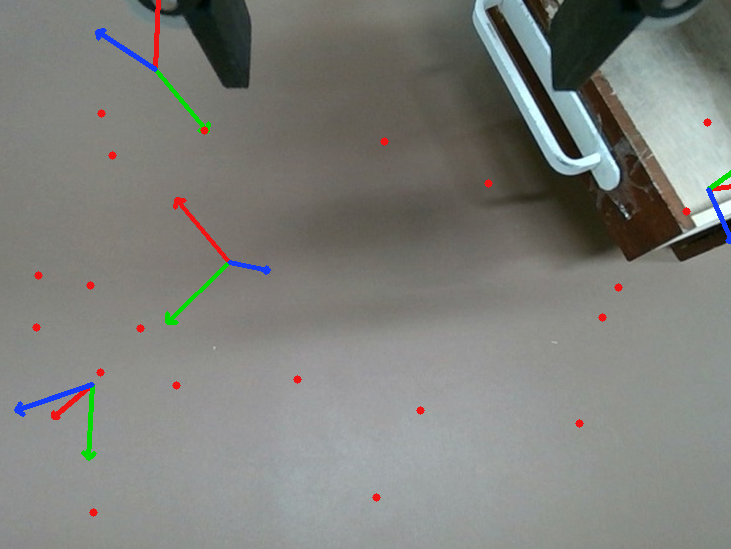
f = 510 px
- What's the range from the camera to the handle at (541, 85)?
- About 17.1 inches
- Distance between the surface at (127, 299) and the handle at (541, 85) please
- About 17.3 inches
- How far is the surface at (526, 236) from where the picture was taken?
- About 20.9 inches
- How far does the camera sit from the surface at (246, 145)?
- About 22.1 inches
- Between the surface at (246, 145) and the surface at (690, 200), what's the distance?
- About 16.9 inches
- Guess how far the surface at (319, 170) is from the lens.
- About 21.7 inches
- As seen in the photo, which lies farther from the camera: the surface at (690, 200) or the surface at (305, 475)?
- The surface at (305, 475)
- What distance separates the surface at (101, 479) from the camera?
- About 18.5 inches
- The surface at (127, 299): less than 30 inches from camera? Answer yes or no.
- Yes
